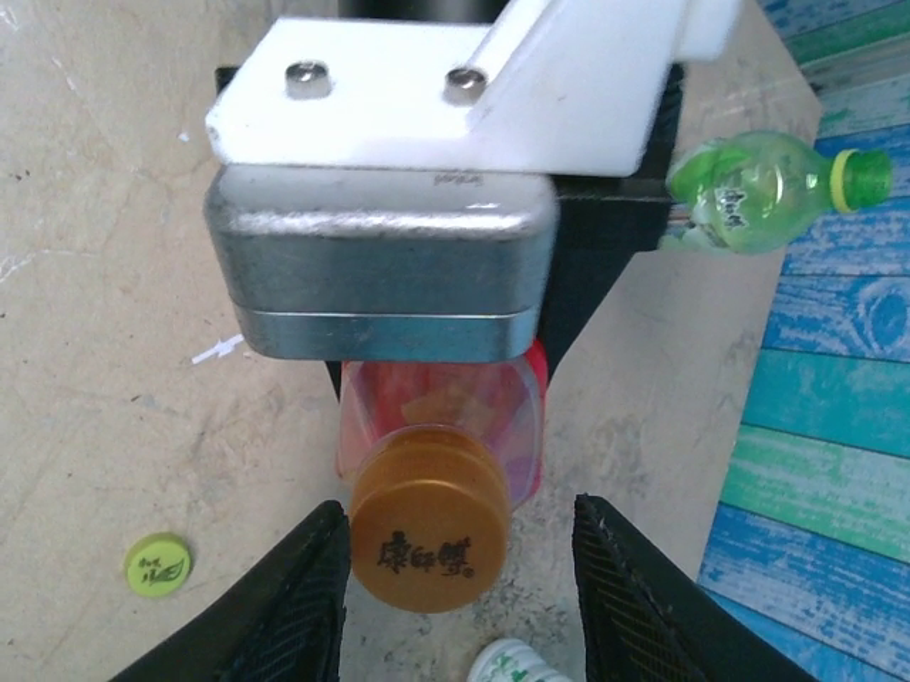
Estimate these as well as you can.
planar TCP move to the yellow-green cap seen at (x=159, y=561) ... 154 mm to the left; 159 mm down
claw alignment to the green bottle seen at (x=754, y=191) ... 149 mm to the right; 8 mm up
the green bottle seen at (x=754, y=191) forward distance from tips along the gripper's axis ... 220 mm
